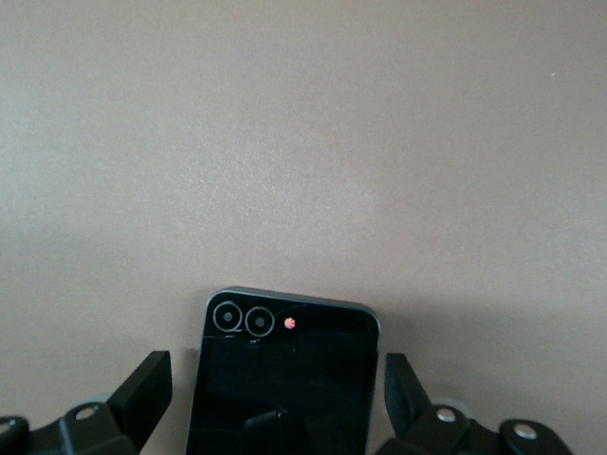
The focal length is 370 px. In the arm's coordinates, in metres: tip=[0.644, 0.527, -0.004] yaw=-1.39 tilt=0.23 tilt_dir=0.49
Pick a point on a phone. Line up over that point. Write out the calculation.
Phone: pixel (285, 379)
Spot straight below the gripper: (281, 362)
Error right in the image ≈ 0.003 m
Error up in the image ≈ -0.004 m
Image right, in the arm's axes = (cos(yaw), sin(yaw)) = (cos(-1.39), sin(-1.39)) = (0.180, -0.984)
Image up, in the arm's axes = (-sin(yaw), cos(yaw)) = (0.984, 0.180)
Move = error right · image right + error up · image up = 0.003 · (0.180, -0.984) + (-0.004) · (0.984, 0.180) = (-0.003, -0.004) m
Target = tip + move = (0.644, 0.527) + (-0.003, -0.004) = (0.641, 0.523) m
Distance to move = √((-0.003)² + (-0.004)²) = 0.005 m
Lined up before the move (within 0.02 m)? 0.005 < 0.02, so yes
